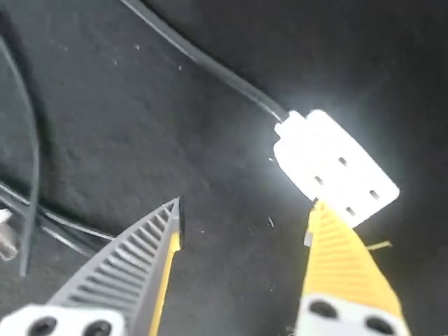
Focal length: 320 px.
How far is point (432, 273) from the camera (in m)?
0.182
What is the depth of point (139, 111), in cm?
13.2
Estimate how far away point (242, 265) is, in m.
0.175
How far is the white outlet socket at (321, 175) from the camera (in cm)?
14.1
